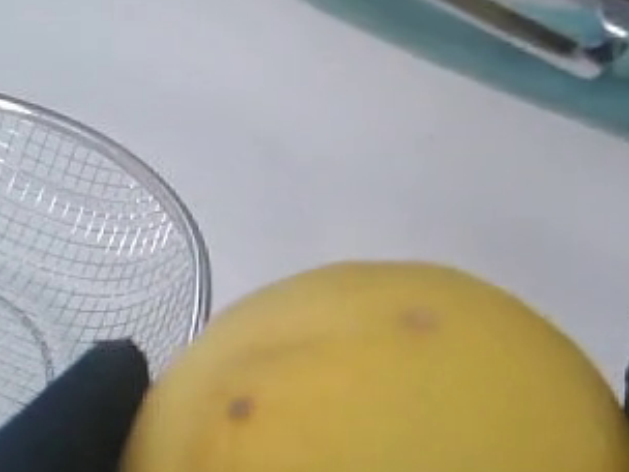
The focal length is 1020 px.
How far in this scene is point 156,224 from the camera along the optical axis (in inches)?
14.56

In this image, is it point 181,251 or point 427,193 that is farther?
point 427,193

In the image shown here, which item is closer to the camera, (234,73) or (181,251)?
(181,251)

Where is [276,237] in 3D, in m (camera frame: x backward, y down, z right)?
(-0.485, 0.000, -0.018)

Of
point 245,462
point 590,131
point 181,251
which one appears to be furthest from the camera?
point 590,131

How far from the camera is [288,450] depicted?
91 millimetres

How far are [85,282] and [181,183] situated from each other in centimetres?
12.7

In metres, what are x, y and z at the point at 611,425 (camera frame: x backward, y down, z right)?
(-0.102, 0.019, 0.029)

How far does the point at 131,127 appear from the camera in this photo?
0.53 meters

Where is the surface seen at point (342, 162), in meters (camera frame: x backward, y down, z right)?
(-0.554, -0.040, 0.015)

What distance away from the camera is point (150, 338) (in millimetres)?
349

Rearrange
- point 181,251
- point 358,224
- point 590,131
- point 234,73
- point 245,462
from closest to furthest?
1. point 245,462
2. point 181,251
3. point 358,224
4. point 234,73
5. point 590,131

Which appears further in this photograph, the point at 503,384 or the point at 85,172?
the point at 85,172

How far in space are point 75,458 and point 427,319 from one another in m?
0.04

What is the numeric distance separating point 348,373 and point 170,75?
50.1 cm

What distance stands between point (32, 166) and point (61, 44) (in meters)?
0.21

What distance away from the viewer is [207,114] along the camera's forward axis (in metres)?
0.56

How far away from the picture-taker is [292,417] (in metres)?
0.09

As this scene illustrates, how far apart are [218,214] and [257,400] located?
1.297ft

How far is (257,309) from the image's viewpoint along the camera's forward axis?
0.357 ft

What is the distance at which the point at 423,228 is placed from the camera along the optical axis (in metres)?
0.52

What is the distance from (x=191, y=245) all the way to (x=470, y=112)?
331 mm

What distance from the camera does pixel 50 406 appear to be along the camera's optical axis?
0.10 meters
